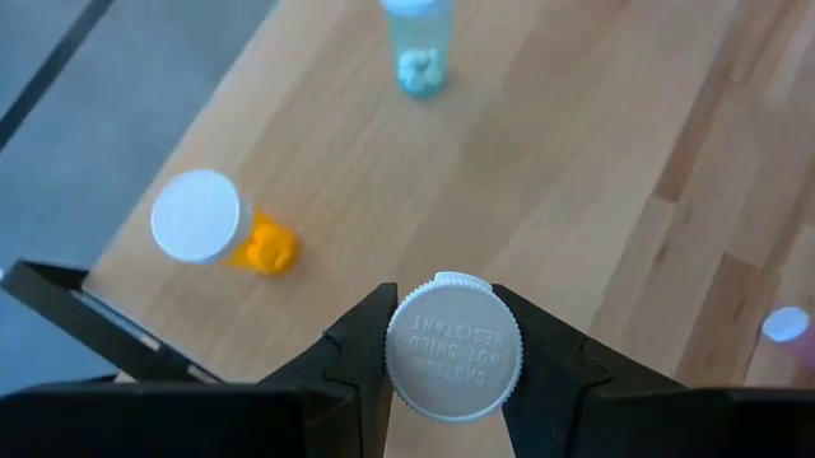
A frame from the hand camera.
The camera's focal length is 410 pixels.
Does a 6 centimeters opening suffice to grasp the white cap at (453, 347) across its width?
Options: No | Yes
Yes
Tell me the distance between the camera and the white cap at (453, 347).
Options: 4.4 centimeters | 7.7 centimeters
7.7 centimeters
